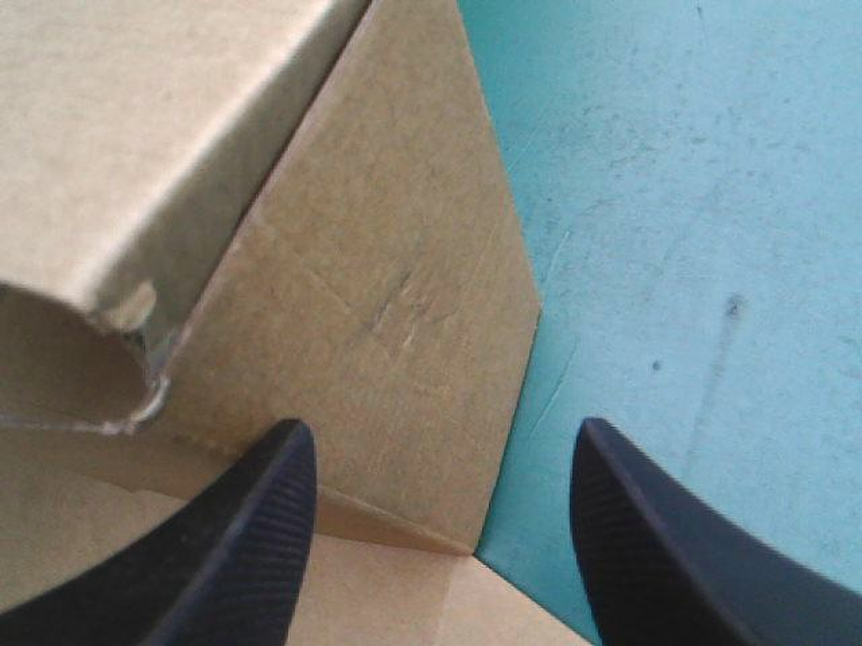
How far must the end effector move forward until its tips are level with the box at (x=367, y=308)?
Approximately 1.0 inches

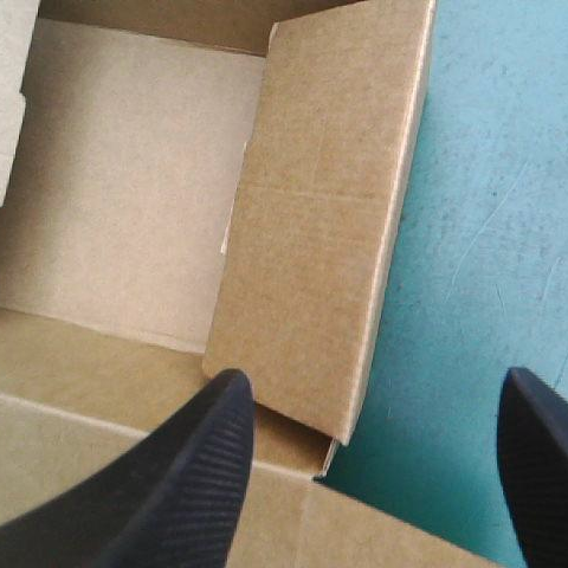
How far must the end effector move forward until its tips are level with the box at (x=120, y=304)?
Approximately 7.9 inches

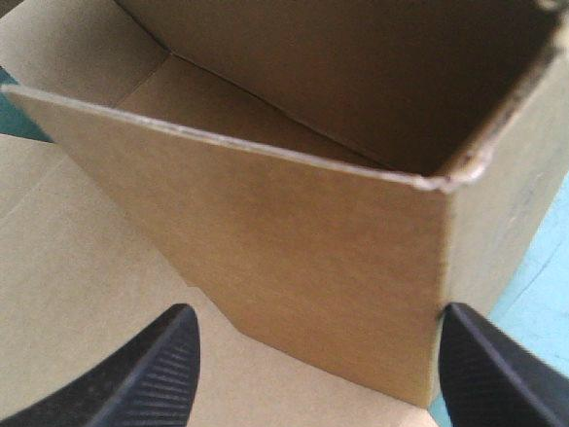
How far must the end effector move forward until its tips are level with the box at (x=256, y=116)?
Approximately 8.2 inches

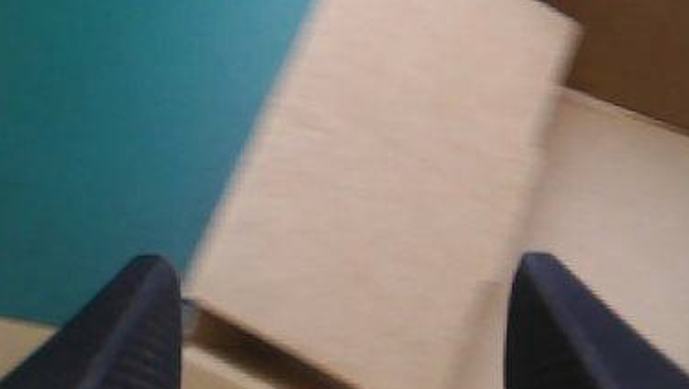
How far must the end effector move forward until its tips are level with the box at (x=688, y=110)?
Approximately 11.0 inches

